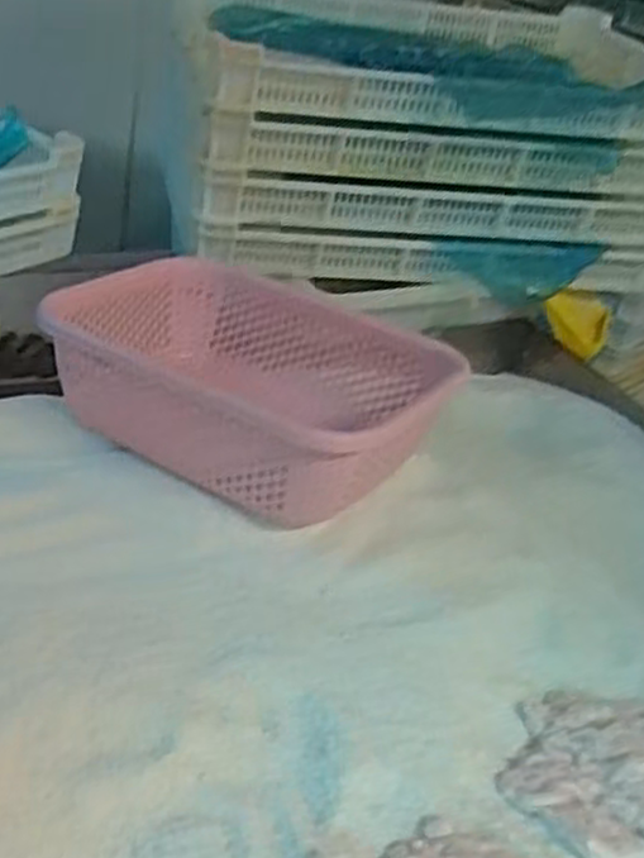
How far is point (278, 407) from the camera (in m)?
0.666
